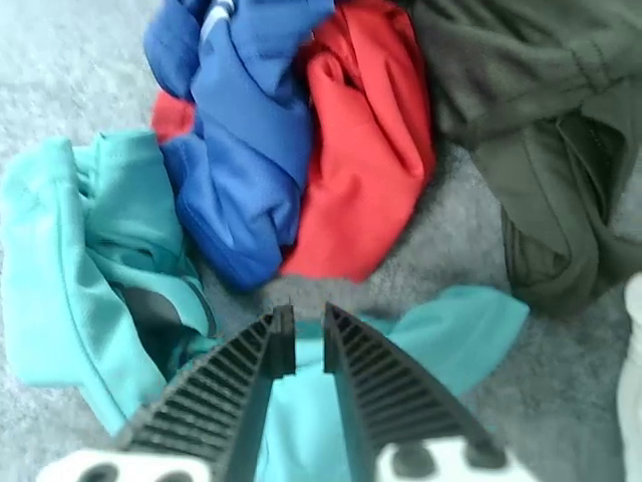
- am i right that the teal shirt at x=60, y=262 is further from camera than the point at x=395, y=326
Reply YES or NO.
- NO
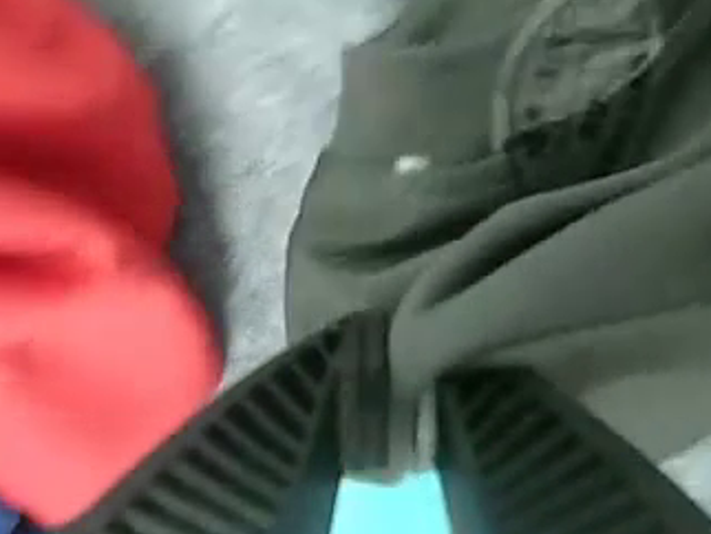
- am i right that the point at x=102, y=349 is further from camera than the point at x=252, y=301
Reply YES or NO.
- NO
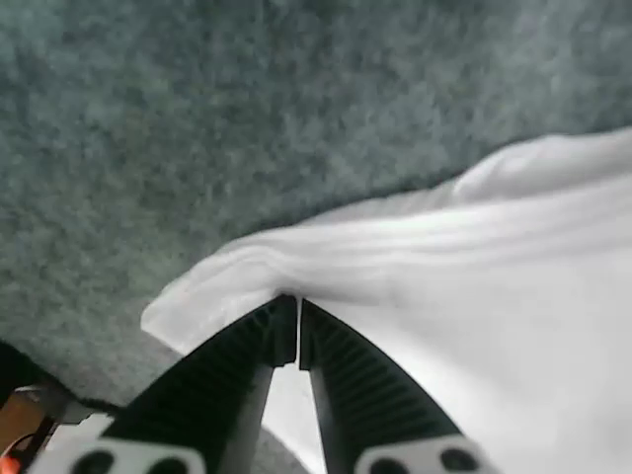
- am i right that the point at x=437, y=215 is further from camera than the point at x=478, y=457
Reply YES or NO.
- YES
